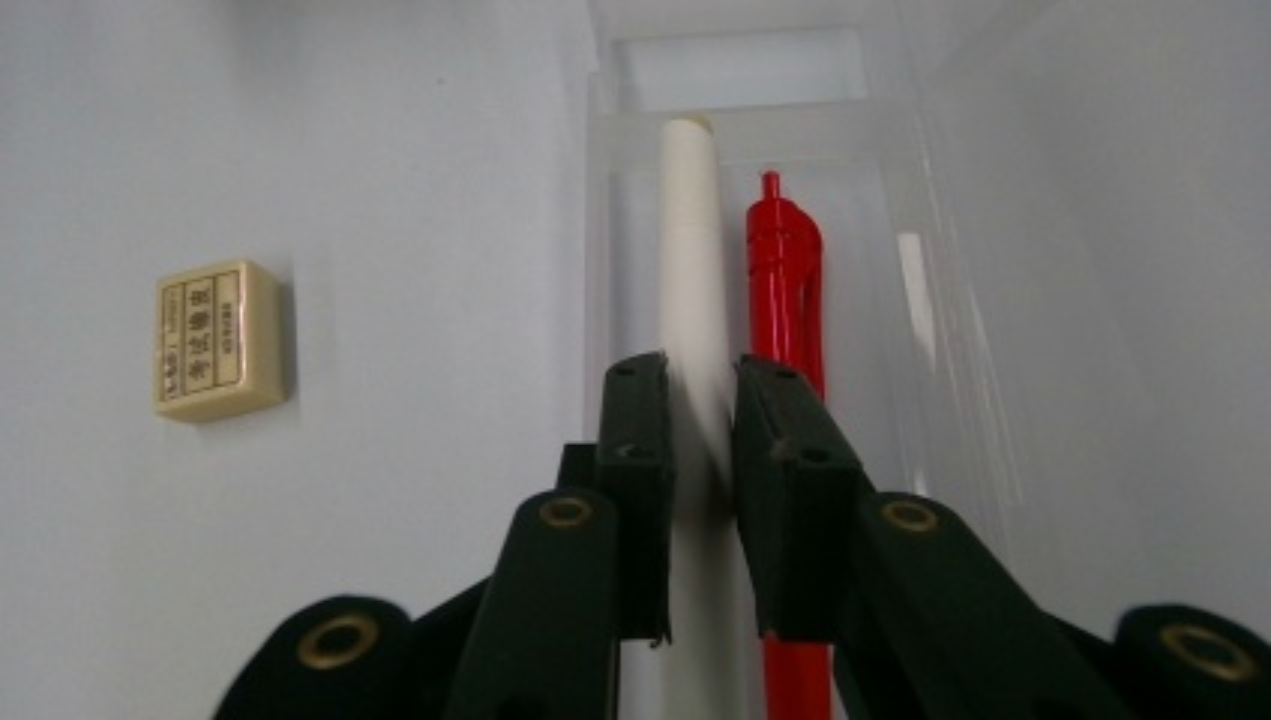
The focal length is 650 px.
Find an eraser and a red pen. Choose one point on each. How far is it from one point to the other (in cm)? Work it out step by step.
Eraser: pixel (217, 343), depth ≈ 14.1 cm
Red pen: pixel (783, 235), depth ≈ 14.1 cm
Offset in the image plane ≈ 12.5 cm
Depth offset = 14.1 − 14.1 = 0.0 cm
Total distance = √(offset in the image plane² + depth offset²) = √(12.5² + 0.0²) = 12.5 cm
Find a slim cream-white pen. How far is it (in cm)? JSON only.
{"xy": [684, 319], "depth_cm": 9.7}
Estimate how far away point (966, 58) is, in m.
0.166
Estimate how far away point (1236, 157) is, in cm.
15.1
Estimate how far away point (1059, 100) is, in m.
0.160
